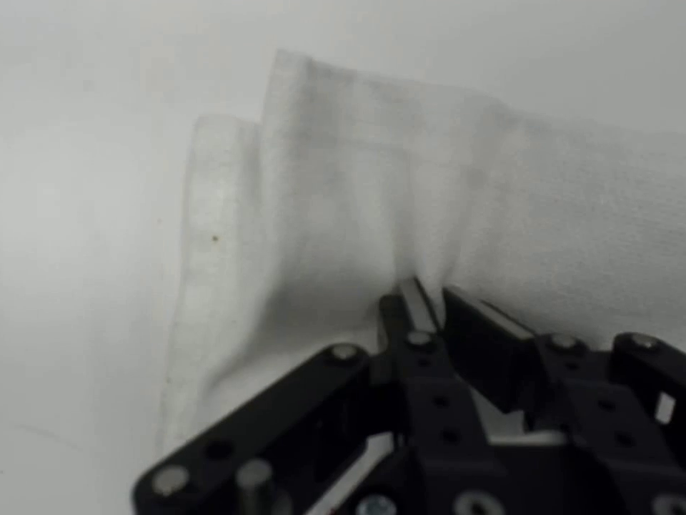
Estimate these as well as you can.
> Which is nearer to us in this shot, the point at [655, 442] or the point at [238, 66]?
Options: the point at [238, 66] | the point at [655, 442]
the point at [655, 442]
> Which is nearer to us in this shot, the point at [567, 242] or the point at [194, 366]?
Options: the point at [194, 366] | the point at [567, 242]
the point at [567, 242]
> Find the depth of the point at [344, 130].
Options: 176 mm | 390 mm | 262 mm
176 mm
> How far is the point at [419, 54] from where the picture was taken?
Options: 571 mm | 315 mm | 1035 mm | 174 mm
174 mm
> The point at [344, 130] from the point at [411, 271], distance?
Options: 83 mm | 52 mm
52 mm
